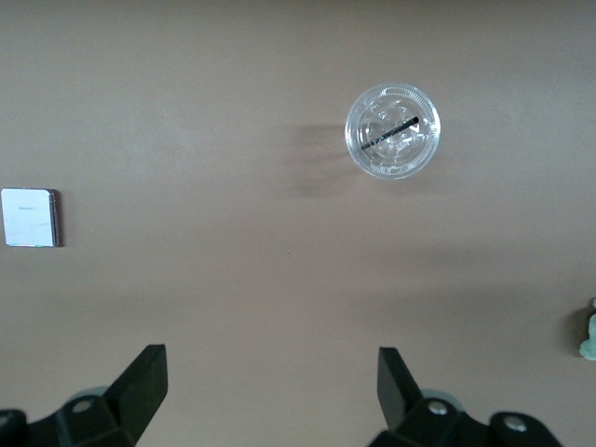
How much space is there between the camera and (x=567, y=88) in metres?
0.494

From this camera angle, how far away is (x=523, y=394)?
560 mm

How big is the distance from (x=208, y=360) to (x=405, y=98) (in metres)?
0.474

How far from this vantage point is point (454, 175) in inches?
20.30

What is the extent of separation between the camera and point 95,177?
0.532m

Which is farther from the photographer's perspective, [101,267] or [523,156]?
[101,267]

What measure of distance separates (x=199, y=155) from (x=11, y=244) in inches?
12.49

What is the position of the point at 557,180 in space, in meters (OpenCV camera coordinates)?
(0.369, -0.064, 0.512)

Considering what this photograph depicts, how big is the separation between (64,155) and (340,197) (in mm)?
412

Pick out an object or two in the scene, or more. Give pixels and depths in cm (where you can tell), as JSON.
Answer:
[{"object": "phone", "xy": [32, 218], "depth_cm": 52.8}, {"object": "grey-green plush", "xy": [589, 341]}]

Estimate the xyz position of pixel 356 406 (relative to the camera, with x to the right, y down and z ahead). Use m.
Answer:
(0.089, 0.290, 0.573)

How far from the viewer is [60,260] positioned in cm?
55.2

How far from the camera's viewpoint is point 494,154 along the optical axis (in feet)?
1.672

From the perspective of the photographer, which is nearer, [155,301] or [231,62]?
[231,62]

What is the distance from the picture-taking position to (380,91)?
360 mm

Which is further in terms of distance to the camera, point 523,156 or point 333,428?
point 333,428

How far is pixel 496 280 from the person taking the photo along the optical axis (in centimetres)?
53.5

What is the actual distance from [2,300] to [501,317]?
0.777 metres
